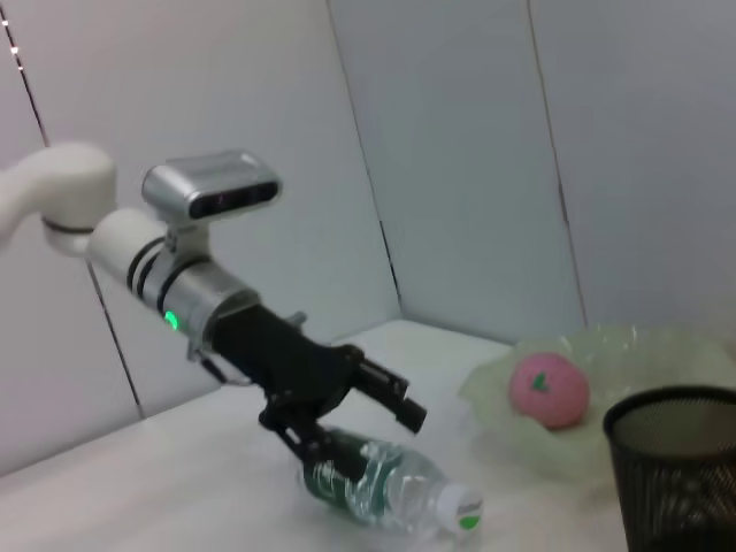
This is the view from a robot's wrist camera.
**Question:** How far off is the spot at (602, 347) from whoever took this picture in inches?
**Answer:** 25.7

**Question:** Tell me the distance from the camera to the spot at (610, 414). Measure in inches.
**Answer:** 15.6

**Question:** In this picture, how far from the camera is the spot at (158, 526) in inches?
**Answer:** 24.3

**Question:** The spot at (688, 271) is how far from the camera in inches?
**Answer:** 23.0

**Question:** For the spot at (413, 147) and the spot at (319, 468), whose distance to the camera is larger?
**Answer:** spot at (413, 147)

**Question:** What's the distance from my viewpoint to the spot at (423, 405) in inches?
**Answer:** 28.7

